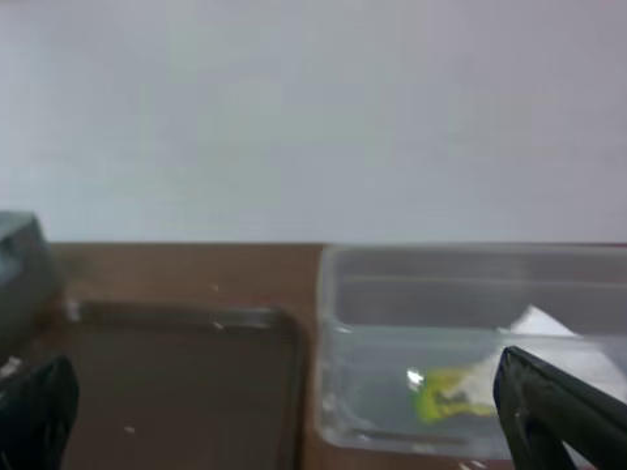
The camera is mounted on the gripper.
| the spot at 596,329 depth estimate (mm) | 418 |
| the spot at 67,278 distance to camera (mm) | 547 |
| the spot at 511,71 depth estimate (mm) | 541 |
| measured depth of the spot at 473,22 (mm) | 520 |
